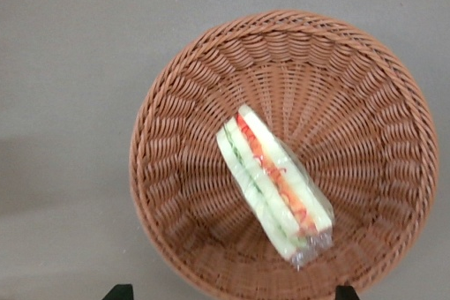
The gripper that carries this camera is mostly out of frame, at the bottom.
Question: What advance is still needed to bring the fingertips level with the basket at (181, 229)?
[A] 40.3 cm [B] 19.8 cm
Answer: B

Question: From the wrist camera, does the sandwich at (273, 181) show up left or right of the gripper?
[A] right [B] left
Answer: A

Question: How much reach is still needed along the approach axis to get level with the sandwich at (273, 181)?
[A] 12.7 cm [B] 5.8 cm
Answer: A

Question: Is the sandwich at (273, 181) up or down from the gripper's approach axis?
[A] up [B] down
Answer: A

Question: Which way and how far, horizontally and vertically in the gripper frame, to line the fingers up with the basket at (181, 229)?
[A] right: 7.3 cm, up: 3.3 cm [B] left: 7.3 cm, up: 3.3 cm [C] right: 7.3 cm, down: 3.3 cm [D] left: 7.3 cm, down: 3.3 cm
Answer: D

